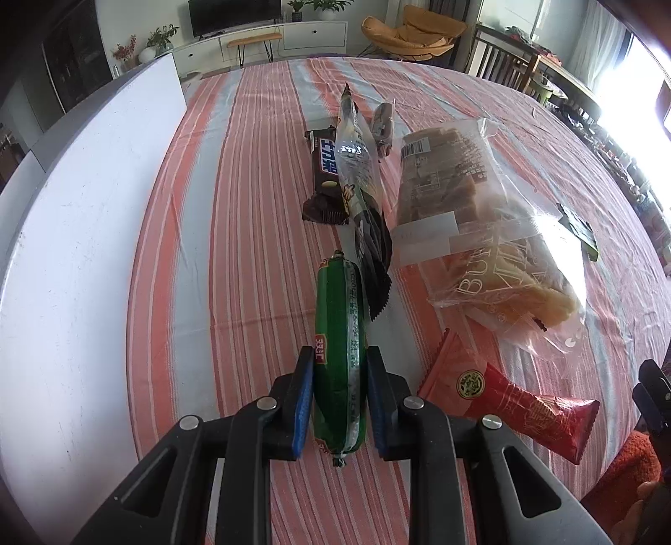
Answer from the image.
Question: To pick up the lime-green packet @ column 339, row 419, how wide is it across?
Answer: 2.0 cm

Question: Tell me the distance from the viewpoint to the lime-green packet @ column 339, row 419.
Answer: 9.2 cm

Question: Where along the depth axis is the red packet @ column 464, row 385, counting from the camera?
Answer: 10.5 cm

